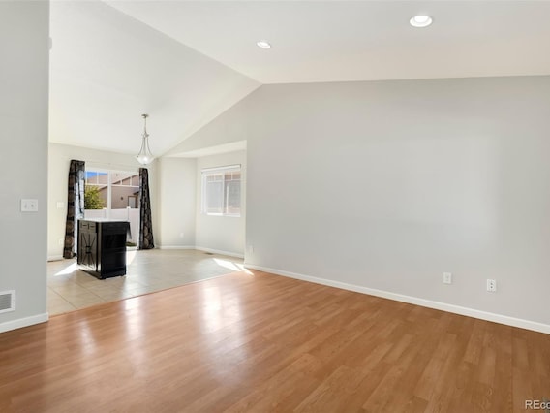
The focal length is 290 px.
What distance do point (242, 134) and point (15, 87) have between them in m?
3.32

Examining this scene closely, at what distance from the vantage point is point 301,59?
3417 mm

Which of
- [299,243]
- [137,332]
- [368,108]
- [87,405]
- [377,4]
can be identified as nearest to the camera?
[87,405]

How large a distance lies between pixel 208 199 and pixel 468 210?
5.71 meters

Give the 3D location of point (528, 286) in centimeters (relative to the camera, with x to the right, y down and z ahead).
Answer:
(251, 79, 284)

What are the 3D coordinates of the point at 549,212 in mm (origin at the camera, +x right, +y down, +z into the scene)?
(2626, 60, 2735)

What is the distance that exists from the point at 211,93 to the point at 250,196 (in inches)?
75.6

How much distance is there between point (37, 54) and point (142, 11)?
3.46 ft

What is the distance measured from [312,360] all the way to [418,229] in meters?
2.09

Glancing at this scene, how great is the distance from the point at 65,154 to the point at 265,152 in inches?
172

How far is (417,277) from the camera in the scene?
3.45m

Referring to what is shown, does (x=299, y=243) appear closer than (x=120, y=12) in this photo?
No

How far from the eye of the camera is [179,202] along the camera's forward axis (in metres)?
7.51

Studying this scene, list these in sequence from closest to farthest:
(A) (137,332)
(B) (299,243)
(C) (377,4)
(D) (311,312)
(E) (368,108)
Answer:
1. (C) (377,4)
2. (A) (137,332)
3. (D) (311,312)
4. (E) (368,108)
5. (B) (299,243)

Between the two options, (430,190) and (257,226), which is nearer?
(430,190)

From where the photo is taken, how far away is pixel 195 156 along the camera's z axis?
7412 millimetres

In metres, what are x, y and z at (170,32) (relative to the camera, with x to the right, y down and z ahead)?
(-1.14, -1.91, 3.19)

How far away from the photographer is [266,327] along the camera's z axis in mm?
2773

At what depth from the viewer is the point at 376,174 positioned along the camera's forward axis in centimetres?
375

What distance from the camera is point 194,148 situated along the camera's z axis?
21.6 ft

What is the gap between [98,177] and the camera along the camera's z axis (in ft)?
22.6

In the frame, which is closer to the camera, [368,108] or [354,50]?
[354,50]

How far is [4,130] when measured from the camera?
2.54m
